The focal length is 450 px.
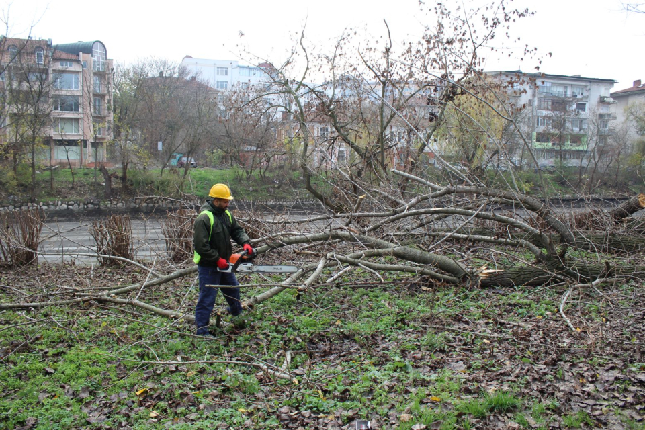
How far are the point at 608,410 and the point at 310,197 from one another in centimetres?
1992

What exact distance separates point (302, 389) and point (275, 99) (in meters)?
14.4

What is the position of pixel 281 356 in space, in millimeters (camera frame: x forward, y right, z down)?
(4359, -404, 1383)

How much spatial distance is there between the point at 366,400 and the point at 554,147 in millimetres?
35588

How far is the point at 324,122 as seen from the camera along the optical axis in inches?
511

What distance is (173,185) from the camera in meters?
21.8

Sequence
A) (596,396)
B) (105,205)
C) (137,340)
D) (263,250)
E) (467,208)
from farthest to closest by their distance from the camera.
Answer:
1. (105,205)
2. (467,208)
3. (263,250)
4. (137,340)
5. (596,396)

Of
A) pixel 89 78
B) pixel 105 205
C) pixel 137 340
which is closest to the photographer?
pixel 137 340

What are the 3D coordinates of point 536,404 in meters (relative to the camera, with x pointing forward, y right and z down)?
(3.23, 1.55, 1.37)

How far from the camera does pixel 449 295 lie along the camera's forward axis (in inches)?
231

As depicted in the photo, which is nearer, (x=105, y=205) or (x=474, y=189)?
(x=474, y=189)

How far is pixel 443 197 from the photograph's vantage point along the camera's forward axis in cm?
855

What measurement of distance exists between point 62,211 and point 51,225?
15.9 ft

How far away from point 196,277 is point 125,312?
166 centimetres

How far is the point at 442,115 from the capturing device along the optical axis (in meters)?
10.9

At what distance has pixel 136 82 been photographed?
29.5 m

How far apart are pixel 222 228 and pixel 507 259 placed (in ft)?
15.2

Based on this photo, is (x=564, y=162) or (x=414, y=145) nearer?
(x=414, y=145)

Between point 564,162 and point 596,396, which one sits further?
point 564,162

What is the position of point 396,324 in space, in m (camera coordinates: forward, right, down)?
(5.06, 0.84, 1.25)

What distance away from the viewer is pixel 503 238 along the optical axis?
292 inches

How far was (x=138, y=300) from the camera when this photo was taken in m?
5.82

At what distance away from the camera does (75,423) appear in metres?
3.36
